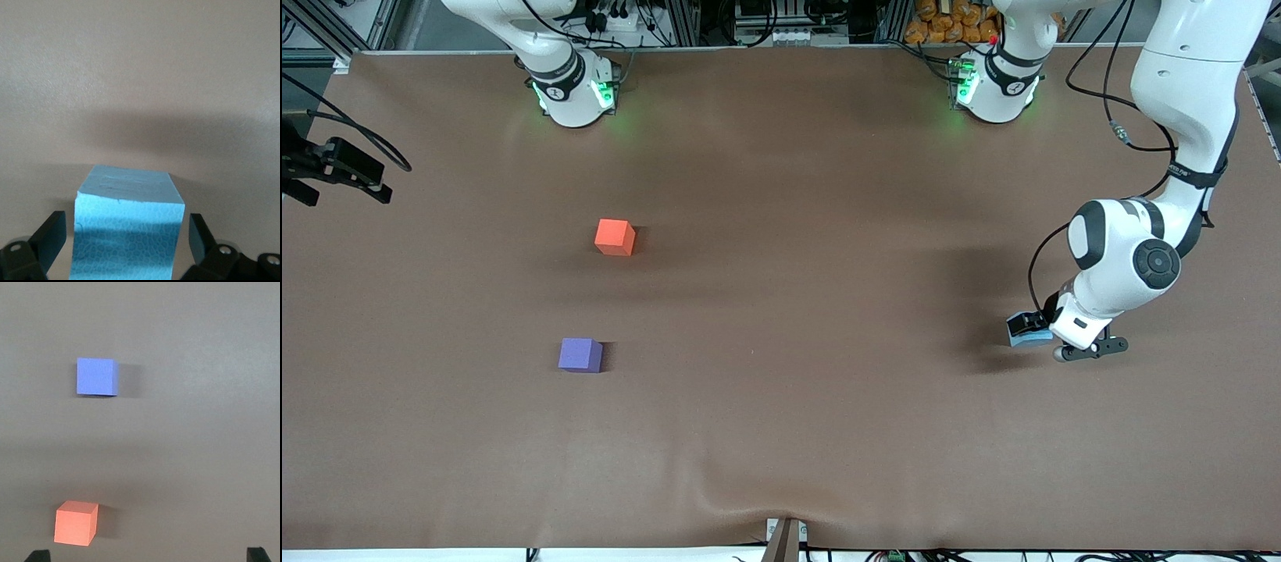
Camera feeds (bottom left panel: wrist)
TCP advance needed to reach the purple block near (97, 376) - 403mm
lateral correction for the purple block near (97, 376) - left
